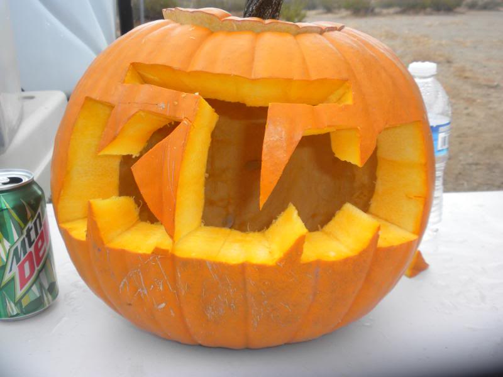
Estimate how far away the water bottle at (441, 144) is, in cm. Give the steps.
Edge pixels: (418, 61), (436, 231)
Real size: about 20.0 cm
Size in pixels = sqrt((436 - 418)^2 + (231 - 61)^2) = 171 px
Focal length: about 540 px
Distance = focal length * real size / size in pixels = 540 * 20.0 / 171 = 63.2 cm
